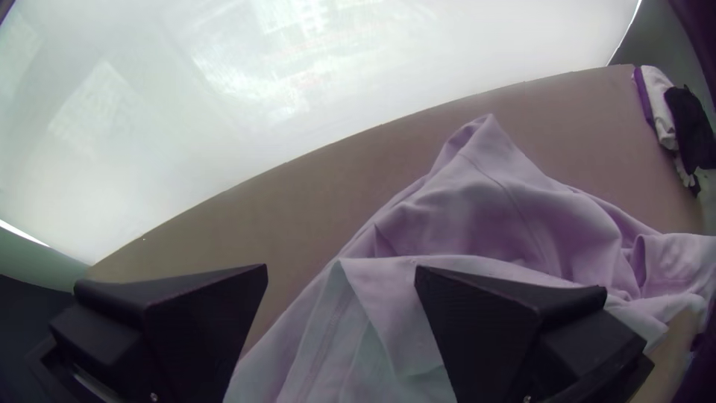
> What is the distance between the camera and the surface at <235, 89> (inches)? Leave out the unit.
12
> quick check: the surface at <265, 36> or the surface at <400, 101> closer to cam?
surface at <265, 36>
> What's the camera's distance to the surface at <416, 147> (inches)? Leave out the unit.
8
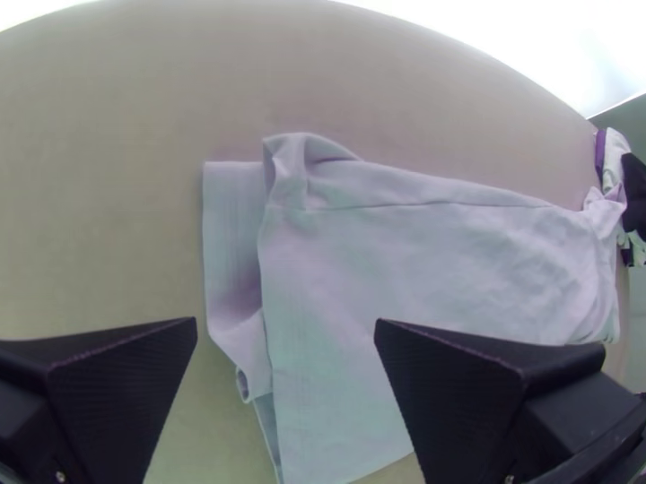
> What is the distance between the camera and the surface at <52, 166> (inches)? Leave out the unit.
5
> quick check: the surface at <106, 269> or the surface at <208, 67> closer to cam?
surface at <106, 269>
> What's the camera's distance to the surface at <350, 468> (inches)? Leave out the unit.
6
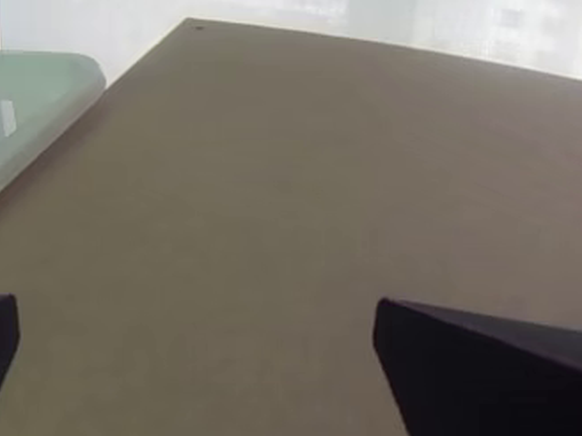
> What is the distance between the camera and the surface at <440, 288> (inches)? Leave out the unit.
12
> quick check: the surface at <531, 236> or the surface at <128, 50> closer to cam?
surface at <531, 236>
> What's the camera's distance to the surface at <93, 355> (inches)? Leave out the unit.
10
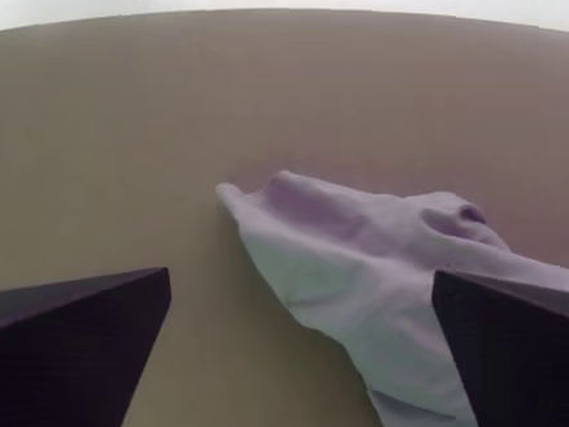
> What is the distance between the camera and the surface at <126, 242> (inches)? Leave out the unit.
14
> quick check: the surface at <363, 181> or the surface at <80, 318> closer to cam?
surface at <80, 318>
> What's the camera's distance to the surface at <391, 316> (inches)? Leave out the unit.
12
